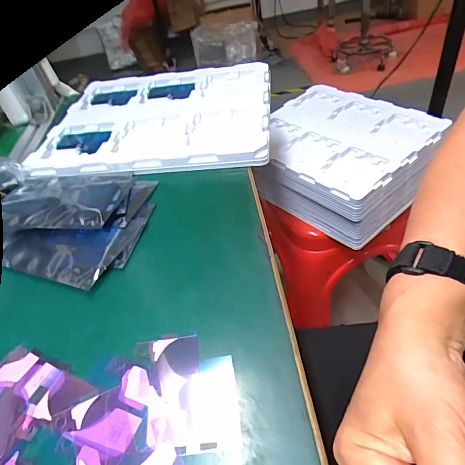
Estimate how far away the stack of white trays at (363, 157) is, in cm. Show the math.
Endpoints: (269, 118), (416, 191)
Actual size ≈ 33.9 cm
Size in the image = sqrt((416 - 269)^2 + (191 - 118)^2) = 164 px
Focal length ≈ 370 px
Depth = focal length * actual size / size in the image = 370 * 33.9 / 164 = 76.5 cm
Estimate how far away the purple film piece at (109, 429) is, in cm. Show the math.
Endpoints: (72, 431), (122, 454)
Actual size ≈ 3.6 cm
Size in the image = sqrt((122 - 72)^2 + (454 - 431)^2) = 55 px
Depth = focal length * actual size / size in the image = 370 * 3.6 / 55 = 24.2 cm
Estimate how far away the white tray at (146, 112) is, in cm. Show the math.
Endpoints: (21, 163), (269, 146)
Actual size ≈ 36.3 cm
Size in the image = sqrt((269 - 21)^2 + (163 - 146)^2) = 249 px
Depth = focal length * actual size / size in the image = 370 * 36.3 / 249 = 53.9 cm
